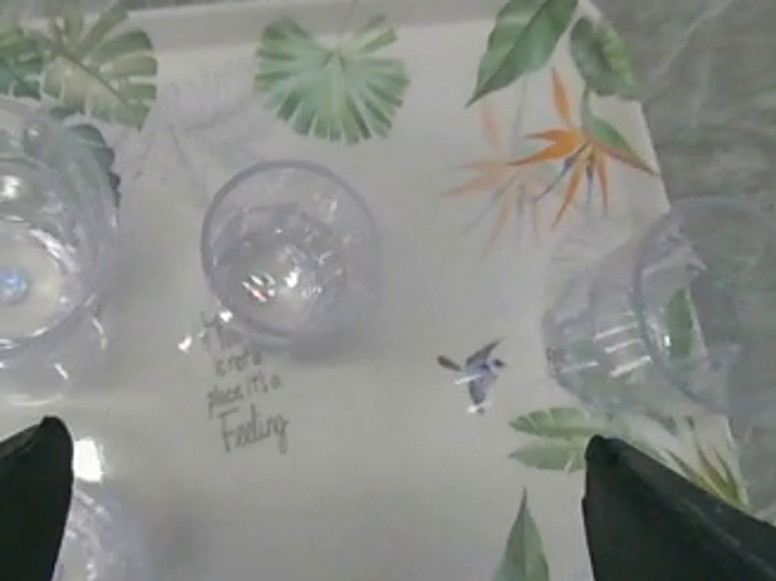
In the left-right direction, how far is the tray at (321, 527) from the fingers (centimeters)? Return JSON. Positive means right.
=> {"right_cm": -1.2}
How far is it, along the gripper's heading, from the fingertips to the tray at (321, 527) (centimeters)? Return JSON.
=> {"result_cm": 10.3}
